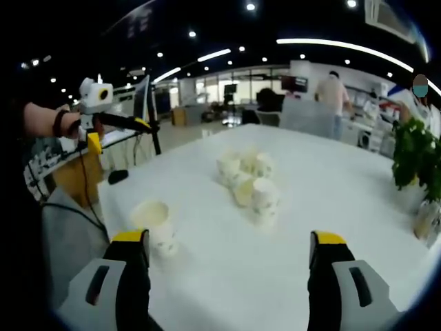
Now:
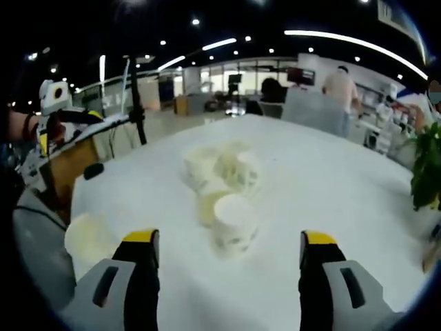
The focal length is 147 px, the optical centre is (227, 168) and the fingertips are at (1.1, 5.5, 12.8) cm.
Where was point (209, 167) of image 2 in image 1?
[236, 165]
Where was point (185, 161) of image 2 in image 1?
[217, 161]
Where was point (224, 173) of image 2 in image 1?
[247, 169]
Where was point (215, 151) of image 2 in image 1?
[239, 154]
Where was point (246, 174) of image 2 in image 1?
[264, 169]
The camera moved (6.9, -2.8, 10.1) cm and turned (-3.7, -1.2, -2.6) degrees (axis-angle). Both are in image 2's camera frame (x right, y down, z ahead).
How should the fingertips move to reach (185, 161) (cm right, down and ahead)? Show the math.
Same point in image 1: (217, 161)
Lens distortion: small
With the camera's turn undone = (217, 161) rotated by (3.7, 1.2, 2.6) degrees = (221, 151)
Disparity in x = 221 - 185 = 36 px
Pixels from centre = 221 - 227 = -6 px
Depth = (focal length * move right - pixels from centre * move ahead) / disparity = (147 * 6.9 - (-6) * 10.1) / 36 = (1014.3 - (-60.6)) / 36 = 1074.9 / 36 = 29.9 cm
Right of the camera: about -8.9 cm
Down from the camera: about -1.3 cm
From the fingertips = (right, down, depth) - fingertips = (-8.9, -1.3, 29.9) - (1.1, 5.5, 12.8) = (-10.0, -6.8, 17.1) cm
Between the fingers? no
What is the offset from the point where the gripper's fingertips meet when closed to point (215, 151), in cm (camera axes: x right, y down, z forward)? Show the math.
Same point in image 1: (239, 154)
Lens distortion: small
With the camera's turn undone = (239, 154) rotated by (3.7, 1.2, 2.6) degrees = (243, 145)
Disparity in x = 243 - 215 = 28 px
Pixels from centre = 243 - 227 = 16 px
Depth = (focal length * move right - pixels from centre * move ahead) / disparity = (147 * 6.9 - 16 * 10.1) / 28 = (1014.3 - 161.6) / 28 = 852.7 / 28 = 30.5 cm
Right of the camera = (x - centre x) * depth / focal length = (215 - 227) * 30.5 / 147 = -2.5 cm
Down from the camera = (y - centre y) * depth / focal length = (151 - 168) * 30.5 / 147 = -3.5 cm
From the fingertips = (right, down, depth) - fingertips = (-2.5, -3.5, 30.5) - (1.1, 5.5, 12.8) = (-3.6, -9.0, 17.7) cm
Between the fingers? no
